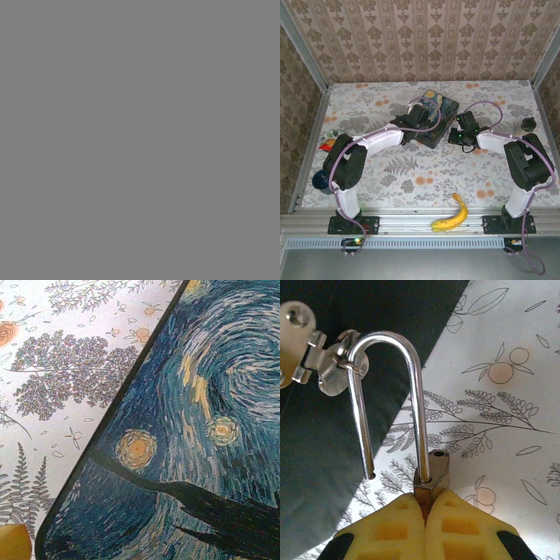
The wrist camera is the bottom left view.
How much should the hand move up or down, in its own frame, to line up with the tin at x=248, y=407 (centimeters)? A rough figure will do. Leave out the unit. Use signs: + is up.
+3

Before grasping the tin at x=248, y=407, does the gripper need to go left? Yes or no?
no

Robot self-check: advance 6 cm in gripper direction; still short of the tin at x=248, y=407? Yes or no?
no

